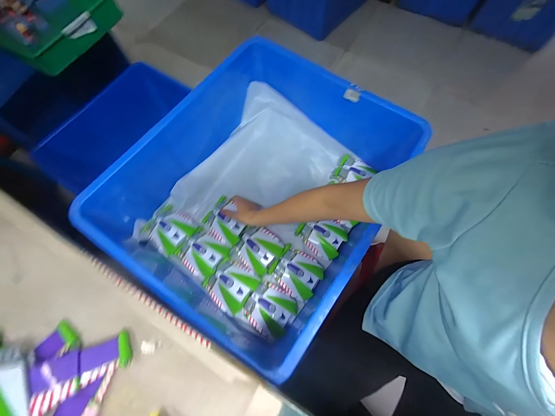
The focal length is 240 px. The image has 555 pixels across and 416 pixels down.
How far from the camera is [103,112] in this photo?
1056 millimetres

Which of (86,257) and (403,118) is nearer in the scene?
(86,257)

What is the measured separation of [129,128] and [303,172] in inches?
36.50

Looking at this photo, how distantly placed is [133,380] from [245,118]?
68.3cm

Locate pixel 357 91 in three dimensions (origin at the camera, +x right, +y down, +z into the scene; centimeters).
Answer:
(18.1, -26.4, 54.1)

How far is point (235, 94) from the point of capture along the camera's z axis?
70.0 centimetres

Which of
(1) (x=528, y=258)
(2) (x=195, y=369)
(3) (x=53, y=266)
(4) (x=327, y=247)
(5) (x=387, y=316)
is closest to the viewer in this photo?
(1) (x=528, y=258)

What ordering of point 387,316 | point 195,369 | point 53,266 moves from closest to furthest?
1. point 195,369
2. point 53,266
3. point 387,316

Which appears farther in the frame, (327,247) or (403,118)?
(327,247)

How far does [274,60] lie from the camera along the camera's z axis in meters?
0.60

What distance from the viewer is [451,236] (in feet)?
0.71

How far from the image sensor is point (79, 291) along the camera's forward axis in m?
0.35

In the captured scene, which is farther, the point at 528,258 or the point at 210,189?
the point at 210,189

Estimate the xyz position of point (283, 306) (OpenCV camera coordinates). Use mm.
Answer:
(15, 231, 564)

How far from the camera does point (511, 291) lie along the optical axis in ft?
0.62

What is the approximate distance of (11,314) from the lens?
335 mm

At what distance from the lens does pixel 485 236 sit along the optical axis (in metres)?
0.19

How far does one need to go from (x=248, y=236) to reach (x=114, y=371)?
0.37 metres

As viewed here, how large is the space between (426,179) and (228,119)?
2.090ft

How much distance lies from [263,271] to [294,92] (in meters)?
0.49

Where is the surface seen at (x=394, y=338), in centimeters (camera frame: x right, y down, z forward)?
(21.1, 23.5, 43.3)

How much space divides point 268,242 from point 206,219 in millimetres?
177

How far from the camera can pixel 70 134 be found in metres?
0.99
